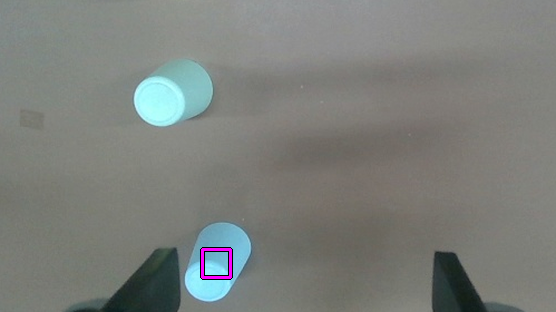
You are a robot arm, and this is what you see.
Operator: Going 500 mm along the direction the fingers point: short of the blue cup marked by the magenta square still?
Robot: no
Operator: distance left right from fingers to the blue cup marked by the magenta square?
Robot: left by 136 mm
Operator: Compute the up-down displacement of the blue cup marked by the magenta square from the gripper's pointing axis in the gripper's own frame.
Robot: down by 175 mm
